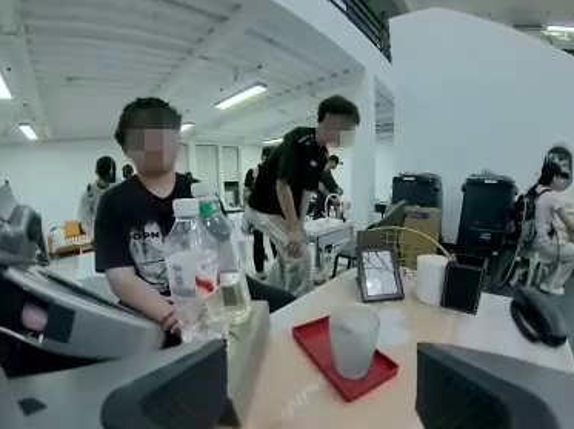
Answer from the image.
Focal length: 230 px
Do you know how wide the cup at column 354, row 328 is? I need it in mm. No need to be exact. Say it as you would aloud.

Sixty-five millimetres.

